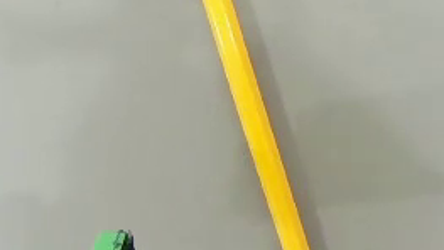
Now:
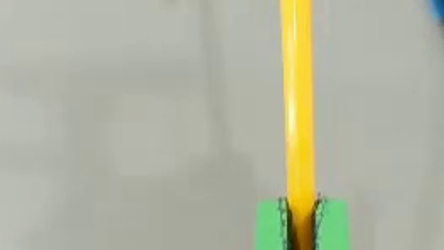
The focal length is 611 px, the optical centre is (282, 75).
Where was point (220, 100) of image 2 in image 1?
[409, 42]
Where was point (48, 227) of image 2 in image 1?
[101, 150]
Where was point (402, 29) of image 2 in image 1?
out of view
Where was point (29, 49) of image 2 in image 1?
out of view
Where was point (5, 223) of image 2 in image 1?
[41, 128]
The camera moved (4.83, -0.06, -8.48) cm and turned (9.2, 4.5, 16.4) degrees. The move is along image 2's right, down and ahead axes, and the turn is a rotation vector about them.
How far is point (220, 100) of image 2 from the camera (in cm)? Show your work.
In image 1: (409, 42)
Lens distortion: small
Corrected for the turn = (409, 42) rotated by (-9.2, -4.5, -16.4) degrees = (360, 111)
Parallax in x = 360 - 220 = 140 px
Pixels from centre = 360 - 282 = 78 px
Depth = (focal length * move right - pixels from centre * move ahead) / parallax = (611 * 4.83 - 78 * (-8.48)) / 140 = (2951.13 - (-661.44)) / 140 = 3612.57 / 140 = 25.8 cm
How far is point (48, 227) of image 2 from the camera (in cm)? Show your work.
In image 1: (101, 150)
Lens distortion: too large to triangulate
Depth by eye: about 25.3 cm
